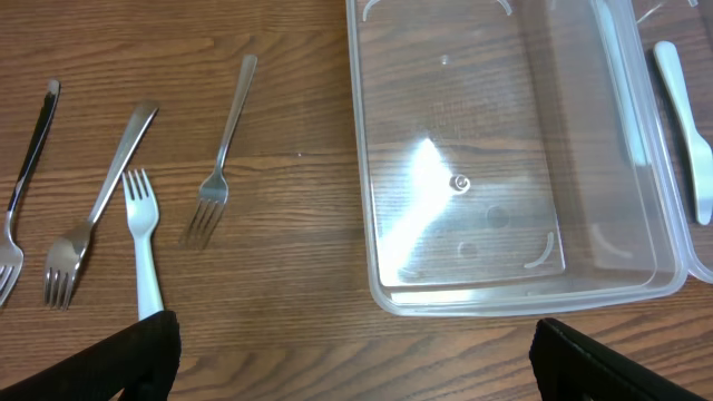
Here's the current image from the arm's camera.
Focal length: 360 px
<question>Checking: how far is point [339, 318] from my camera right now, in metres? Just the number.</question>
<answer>0.287</answer>
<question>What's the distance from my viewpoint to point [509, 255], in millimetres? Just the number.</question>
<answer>302</answer>
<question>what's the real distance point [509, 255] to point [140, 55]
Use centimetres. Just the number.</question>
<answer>37.6</answer>
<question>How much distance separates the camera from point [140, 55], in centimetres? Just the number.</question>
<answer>33.2</answer>
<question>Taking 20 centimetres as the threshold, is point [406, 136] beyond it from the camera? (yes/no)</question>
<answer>Yes</answer>
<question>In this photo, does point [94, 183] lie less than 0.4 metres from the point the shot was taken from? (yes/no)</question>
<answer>Yes</answer>
